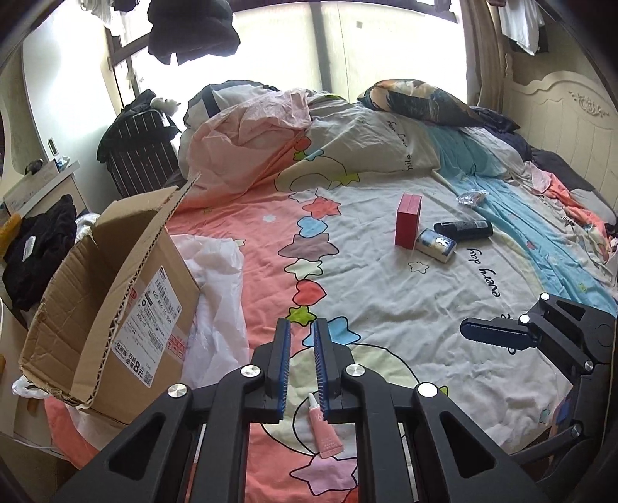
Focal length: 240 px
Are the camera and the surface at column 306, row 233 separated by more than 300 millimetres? Yes.
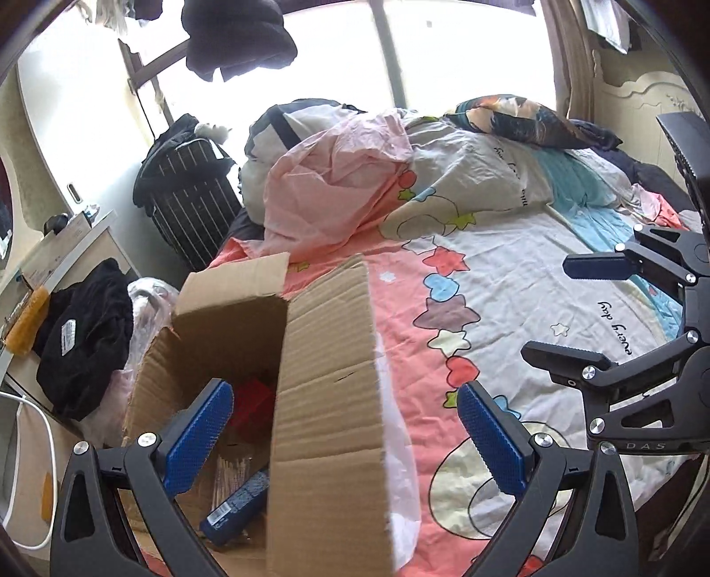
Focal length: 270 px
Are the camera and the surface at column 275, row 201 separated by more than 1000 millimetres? No.
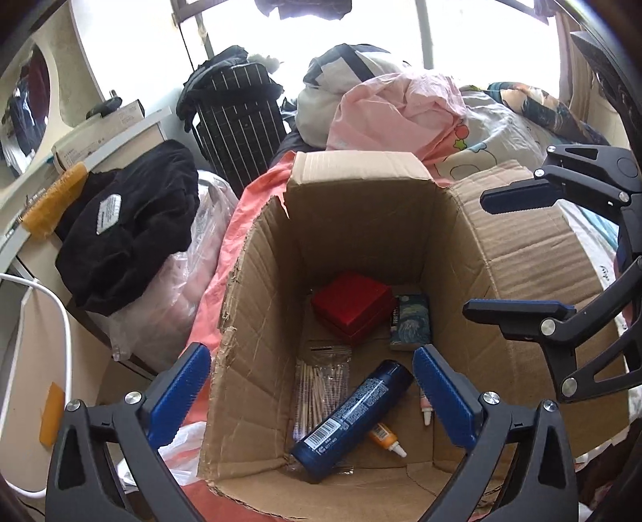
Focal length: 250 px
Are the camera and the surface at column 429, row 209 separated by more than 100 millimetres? Yes.
